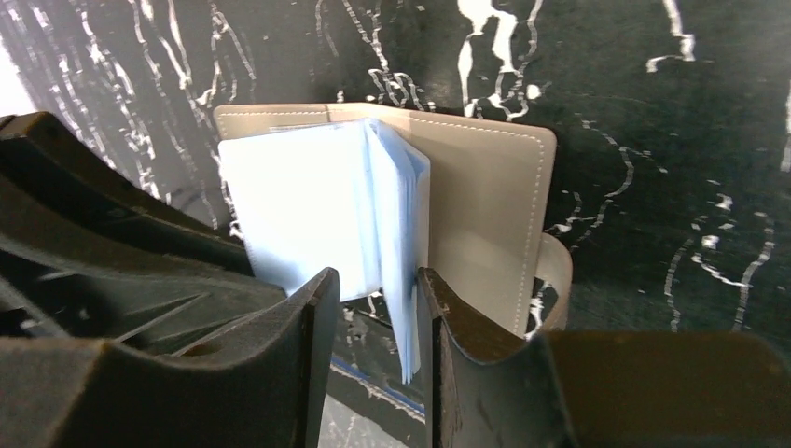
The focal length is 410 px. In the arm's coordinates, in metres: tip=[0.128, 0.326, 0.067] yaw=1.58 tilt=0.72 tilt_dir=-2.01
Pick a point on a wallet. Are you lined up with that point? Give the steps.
Wallet: pixel (492, 251)
Going straight down, the gripper lands at: (398, 257)
Gap right in the image ≈ 0.023 m
Gap up in the image ≈ -0.008 m
Image right, in the arm's axes = (cos(yaw), sin(yaw)) = (cos(1.58), sin(1.58)) = (-0.009, 1.000)
Image up, in the arm's axes = (-sin(yaw), cos(yaw)) = (-1.000, -0.009)
Move = gap right * image right + gap up * image up = 0.023 * (-0.009, 1.000) + (-0.008) * (-1.000, -0.009) = (0.008, 0.023) m
Goal = tip + move = (0.128, 0.326) + (0.008, 0.023) = (0.136, 0.349) m
Length of the move = sqrt(0.008^2 + 0.023^2) = 0.024 m
Lined up (within 0.02 m)? 0.024 >= 0.02, so no
